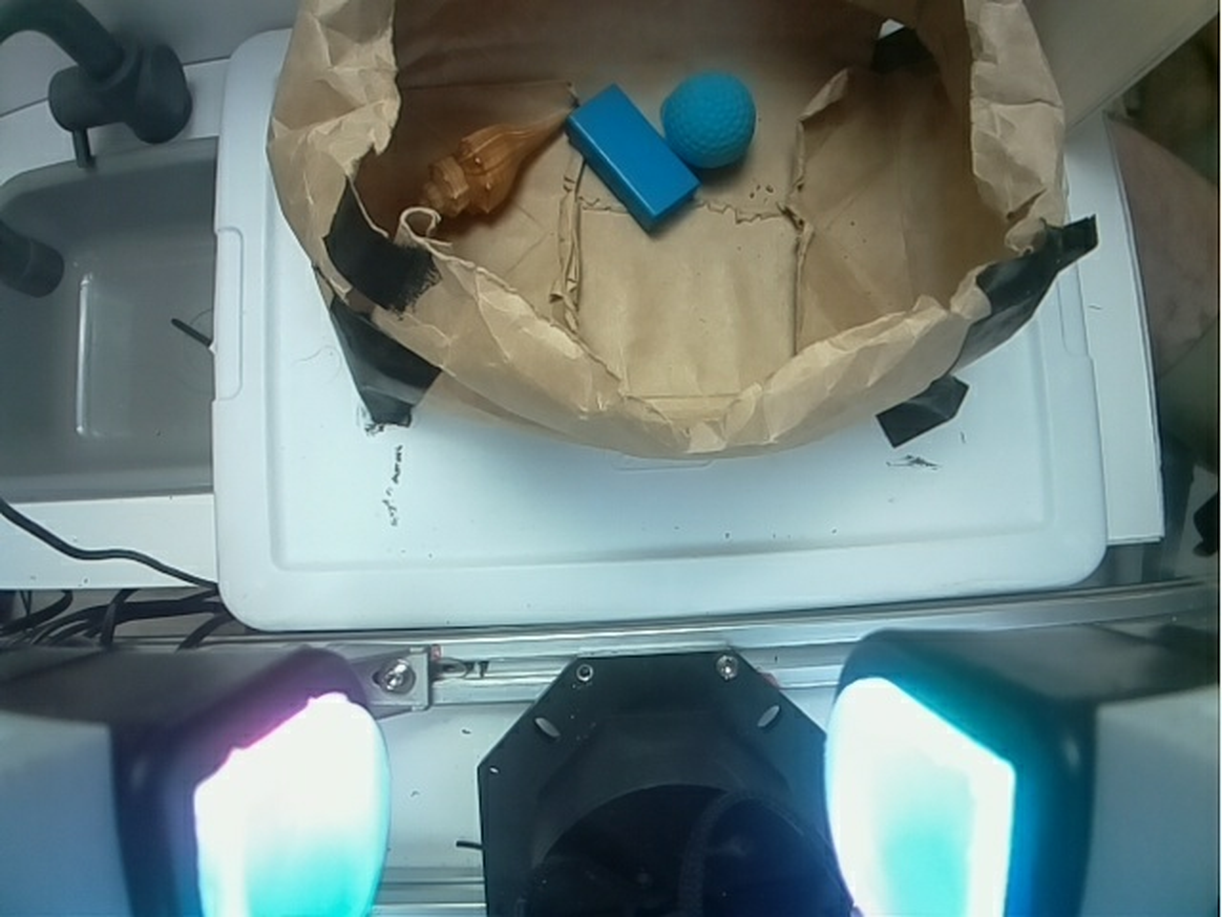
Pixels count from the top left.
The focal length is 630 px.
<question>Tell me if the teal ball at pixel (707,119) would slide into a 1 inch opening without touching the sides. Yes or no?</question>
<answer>No.</answer>
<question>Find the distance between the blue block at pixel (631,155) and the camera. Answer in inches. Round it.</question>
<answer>11 inches.</answer>
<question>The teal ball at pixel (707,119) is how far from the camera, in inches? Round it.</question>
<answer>10 inches.</answer>
